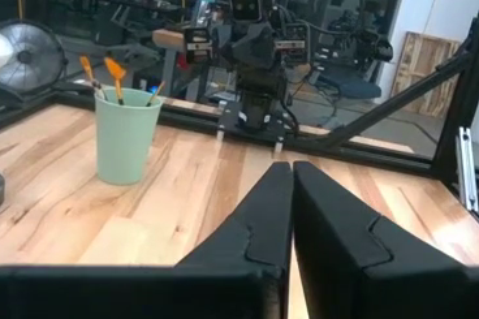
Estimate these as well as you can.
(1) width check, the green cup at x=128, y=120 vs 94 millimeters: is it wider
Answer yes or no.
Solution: No
